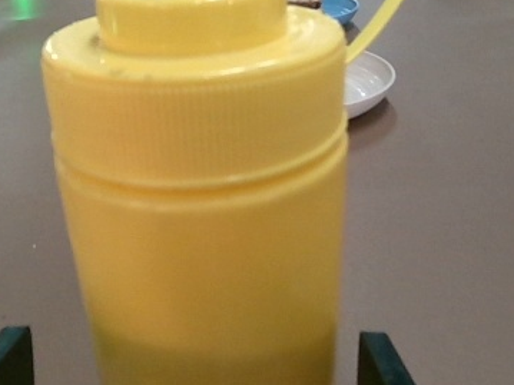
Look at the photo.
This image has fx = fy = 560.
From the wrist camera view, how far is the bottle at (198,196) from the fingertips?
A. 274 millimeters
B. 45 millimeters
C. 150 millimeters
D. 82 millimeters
D. 82 millimeters
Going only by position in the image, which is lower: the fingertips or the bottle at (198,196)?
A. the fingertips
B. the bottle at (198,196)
A. the fingertips
